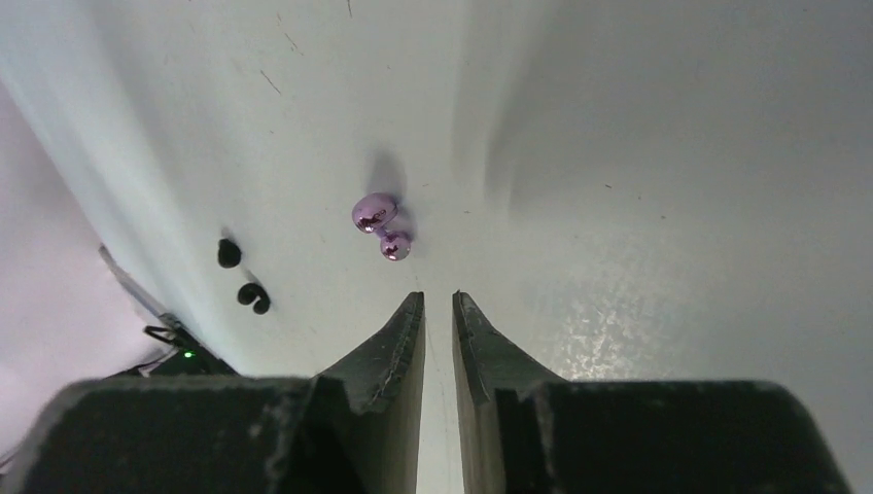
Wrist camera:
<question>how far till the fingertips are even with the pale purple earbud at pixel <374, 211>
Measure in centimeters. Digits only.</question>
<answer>4.2</answer>
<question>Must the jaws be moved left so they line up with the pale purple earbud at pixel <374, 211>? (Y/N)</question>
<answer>Y.</answer>
